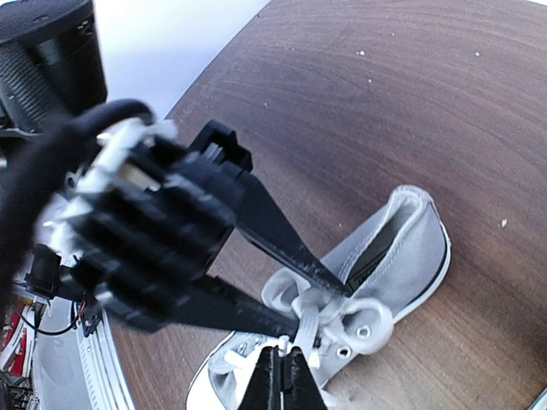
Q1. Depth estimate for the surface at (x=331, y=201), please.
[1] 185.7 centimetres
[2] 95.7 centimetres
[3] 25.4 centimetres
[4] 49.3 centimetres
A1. 3

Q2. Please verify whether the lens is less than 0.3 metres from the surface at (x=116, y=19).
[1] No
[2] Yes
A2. 1

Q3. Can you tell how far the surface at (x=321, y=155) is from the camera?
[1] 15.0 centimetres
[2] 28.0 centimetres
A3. 2

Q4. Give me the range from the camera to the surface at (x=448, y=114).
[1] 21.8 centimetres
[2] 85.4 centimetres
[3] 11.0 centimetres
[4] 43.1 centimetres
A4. 1

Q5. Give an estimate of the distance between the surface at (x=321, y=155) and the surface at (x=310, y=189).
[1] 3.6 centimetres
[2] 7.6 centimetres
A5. 1

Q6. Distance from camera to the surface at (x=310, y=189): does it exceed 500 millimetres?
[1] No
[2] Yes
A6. 1

